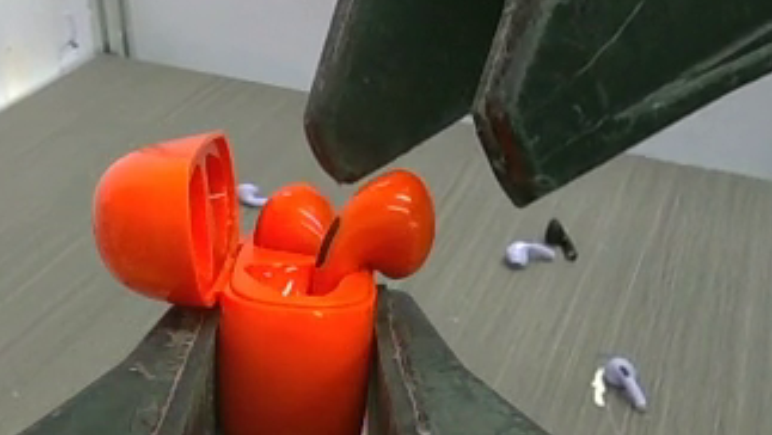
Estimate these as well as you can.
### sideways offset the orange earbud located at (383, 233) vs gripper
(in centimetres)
From here, 1.3 cm right.

